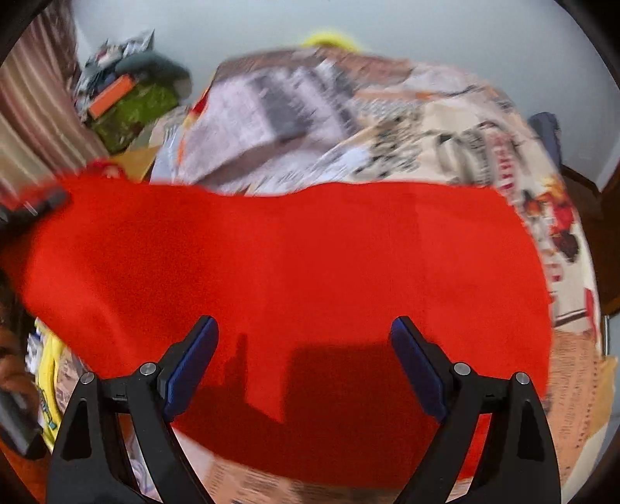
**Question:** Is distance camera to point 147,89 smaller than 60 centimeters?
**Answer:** No.

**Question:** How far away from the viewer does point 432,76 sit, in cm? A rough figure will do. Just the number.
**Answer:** 33

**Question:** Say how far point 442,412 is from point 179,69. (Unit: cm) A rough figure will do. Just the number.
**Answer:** 162

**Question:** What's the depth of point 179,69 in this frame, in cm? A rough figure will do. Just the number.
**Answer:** 93

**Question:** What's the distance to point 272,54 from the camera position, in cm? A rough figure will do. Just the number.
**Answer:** 35

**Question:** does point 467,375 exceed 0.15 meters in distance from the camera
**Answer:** No.

